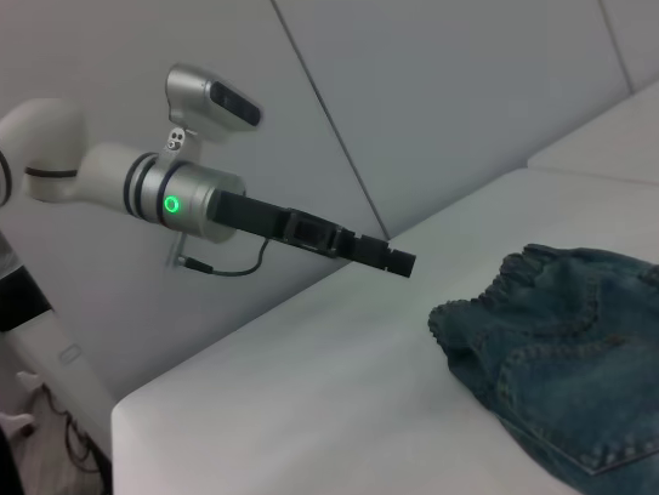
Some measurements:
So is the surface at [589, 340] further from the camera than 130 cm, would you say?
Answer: No.
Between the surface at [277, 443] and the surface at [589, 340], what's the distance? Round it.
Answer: 26 cm.
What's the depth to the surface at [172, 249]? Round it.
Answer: 87 cm.
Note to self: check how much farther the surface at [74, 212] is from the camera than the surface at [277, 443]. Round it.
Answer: 22 cm.
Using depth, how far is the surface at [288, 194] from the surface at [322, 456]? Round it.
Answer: 40 cm.
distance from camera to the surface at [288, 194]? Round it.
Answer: 90 cm.
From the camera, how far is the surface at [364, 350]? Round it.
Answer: 70 cm.
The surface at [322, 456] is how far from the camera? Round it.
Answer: 57 cm.
